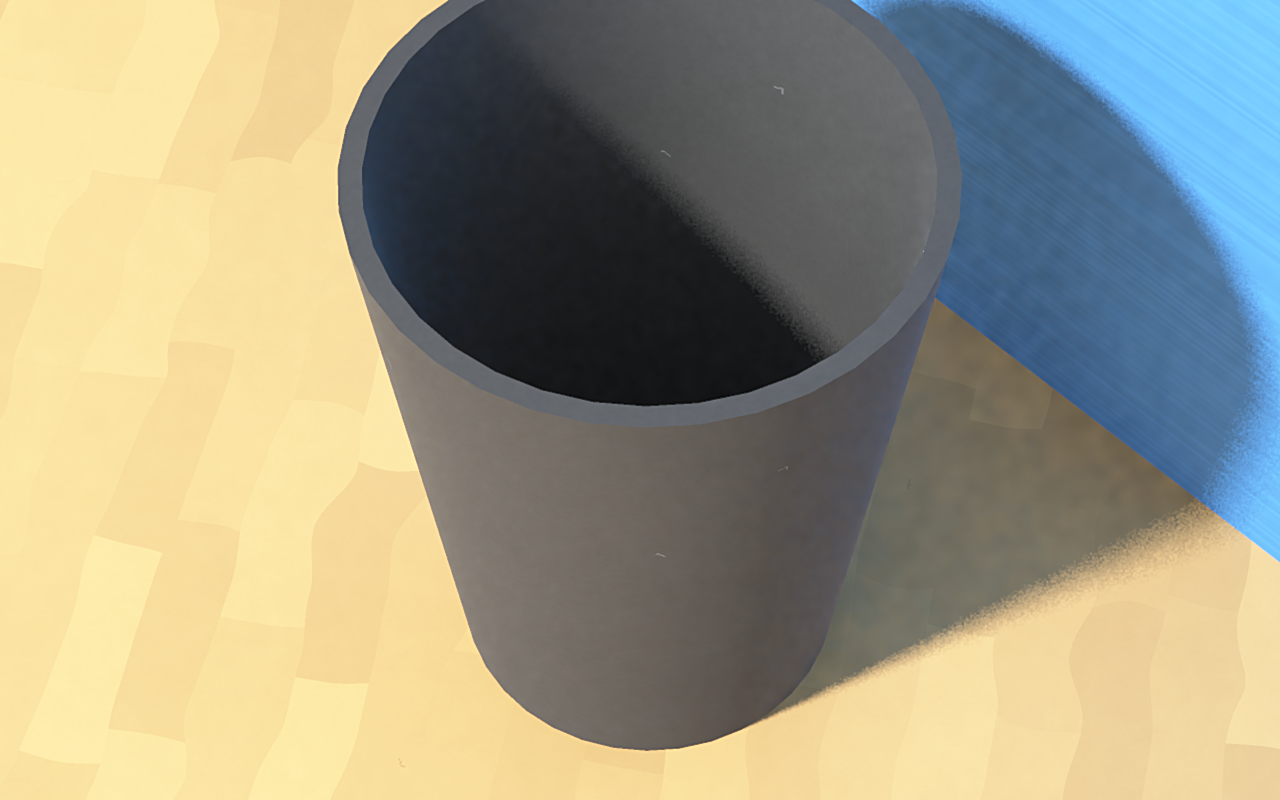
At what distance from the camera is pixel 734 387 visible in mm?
488

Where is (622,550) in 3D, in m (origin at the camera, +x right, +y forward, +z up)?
(-0.002, 0.419, -0.019)

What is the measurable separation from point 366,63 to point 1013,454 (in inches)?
5.01

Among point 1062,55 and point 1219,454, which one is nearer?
point 1062,55

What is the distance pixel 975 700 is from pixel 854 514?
5.1 cm

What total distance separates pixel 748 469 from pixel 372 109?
0.216 feet

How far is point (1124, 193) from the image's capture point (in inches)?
18.34

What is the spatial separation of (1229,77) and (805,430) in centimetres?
7.8

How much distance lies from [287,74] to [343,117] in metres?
0.013

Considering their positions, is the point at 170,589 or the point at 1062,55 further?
the point at 170,589

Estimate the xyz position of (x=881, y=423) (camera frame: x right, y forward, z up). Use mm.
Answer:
(30, 422, -3)

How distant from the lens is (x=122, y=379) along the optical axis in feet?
1.682

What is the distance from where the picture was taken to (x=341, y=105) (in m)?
0.544

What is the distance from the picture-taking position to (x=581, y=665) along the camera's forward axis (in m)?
0.453

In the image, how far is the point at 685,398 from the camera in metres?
0.493

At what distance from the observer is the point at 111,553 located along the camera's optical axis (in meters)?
0.494

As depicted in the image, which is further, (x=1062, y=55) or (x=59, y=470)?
(x=59, y=470)

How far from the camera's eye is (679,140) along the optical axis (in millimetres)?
456

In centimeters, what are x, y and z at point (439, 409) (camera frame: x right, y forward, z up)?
(-2.4, 40.8, -0.1)

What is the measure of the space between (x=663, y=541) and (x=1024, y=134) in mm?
96

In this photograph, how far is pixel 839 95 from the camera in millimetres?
436
